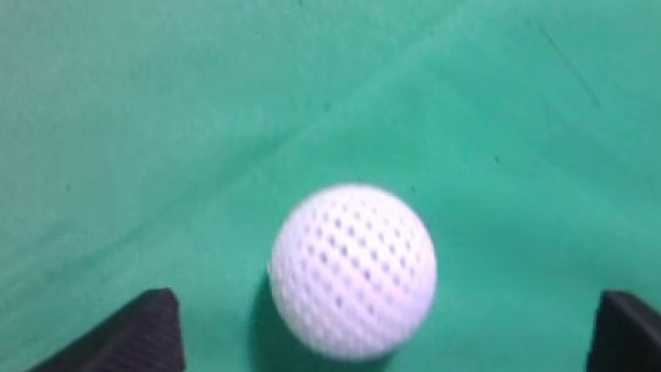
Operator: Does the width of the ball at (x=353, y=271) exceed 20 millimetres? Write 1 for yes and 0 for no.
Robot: 1
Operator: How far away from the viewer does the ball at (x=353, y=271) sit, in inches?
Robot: about 5.1 inches
